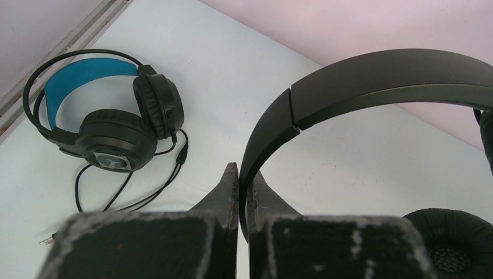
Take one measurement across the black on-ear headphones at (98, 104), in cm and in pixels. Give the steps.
Physical size ~ 22.8 cm
Endpoints: (30, 76), (176, 138)
Apparent size = sqrt((176 - 30)**2 + (138 - 76)**2) = 159 px
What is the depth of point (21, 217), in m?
0.329
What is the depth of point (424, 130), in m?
0.647
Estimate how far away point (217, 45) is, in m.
0.541
